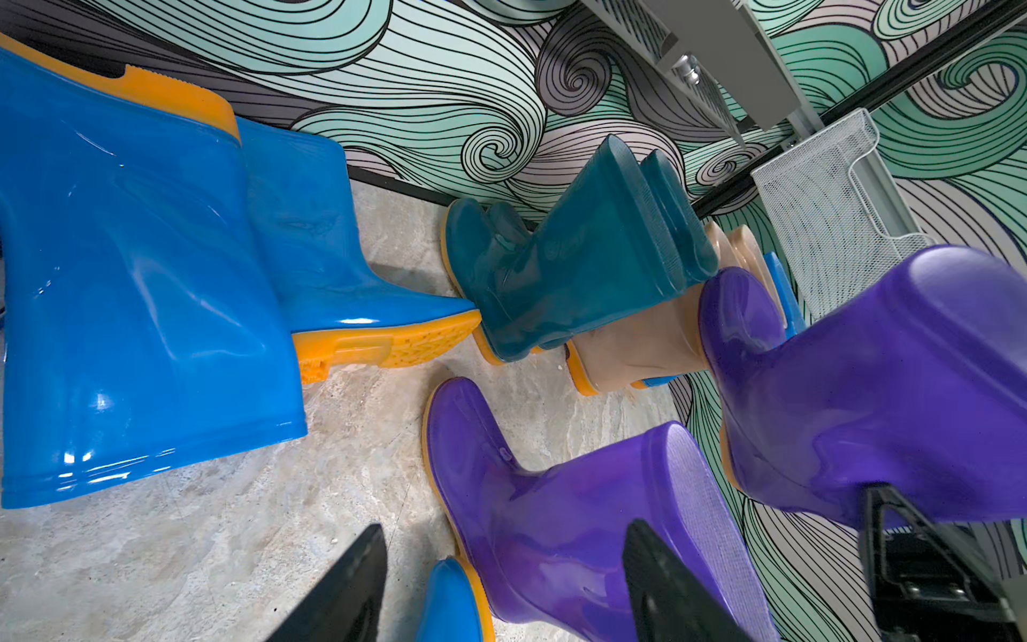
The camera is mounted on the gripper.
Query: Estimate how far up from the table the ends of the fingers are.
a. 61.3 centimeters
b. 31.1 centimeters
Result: b. 31.1 centimeters
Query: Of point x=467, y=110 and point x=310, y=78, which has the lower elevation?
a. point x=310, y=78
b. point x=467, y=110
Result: a. point x=310, y=78
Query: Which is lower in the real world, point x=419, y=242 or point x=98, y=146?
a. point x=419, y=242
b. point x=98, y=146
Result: a. point x=419, y=242
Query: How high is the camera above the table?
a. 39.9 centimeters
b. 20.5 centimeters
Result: a. 39.9 centimeters
